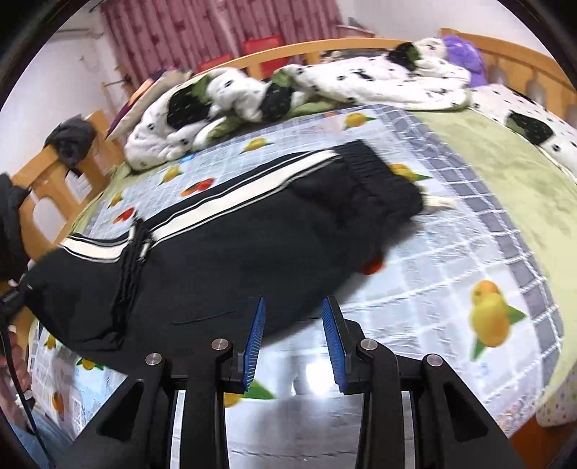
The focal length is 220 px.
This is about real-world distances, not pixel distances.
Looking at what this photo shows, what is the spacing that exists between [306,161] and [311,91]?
18.33 inches

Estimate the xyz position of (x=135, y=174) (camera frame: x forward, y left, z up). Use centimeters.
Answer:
(70.2, 63.6, 28.8)

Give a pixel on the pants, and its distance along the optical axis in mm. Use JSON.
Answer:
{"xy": [231, 253], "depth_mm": 246}

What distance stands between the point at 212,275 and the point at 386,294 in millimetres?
178

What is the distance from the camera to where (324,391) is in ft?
0.465

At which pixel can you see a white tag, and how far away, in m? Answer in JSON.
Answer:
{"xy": [437, 202], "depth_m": 0.237}

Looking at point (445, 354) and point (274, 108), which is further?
point (274, 108)

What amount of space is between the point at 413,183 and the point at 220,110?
57.9 centimetres

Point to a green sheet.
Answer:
(498, 162)

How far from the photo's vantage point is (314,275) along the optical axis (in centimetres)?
20.1

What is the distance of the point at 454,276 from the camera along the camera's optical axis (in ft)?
0.557

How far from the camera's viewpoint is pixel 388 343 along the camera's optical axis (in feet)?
0.508

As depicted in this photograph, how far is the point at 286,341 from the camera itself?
17.9 cm

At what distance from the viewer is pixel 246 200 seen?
29.9 centimetres

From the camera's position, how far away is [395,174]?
0.222m

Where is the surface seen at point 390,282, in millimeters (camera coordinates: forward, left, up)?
(192, -91, -34)

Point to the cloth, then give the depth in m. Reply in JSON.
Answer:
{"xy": [450, 274], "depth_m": 0.174}

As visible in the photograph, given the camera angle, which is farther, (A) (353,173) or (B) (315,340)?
(A) (353,173)

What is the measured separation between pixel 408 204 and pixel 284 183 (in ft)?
0.530

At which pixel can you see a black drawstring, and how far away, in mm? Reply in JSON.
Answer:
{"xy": [130, 260], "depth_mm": 275}

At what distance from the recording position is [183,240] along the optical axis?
0.287 metres

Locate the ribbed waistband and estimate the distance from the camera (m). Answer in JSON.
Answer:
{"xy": [375, 173], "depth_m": 0.227}

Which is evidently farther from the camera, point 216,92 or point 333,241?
point 216,92
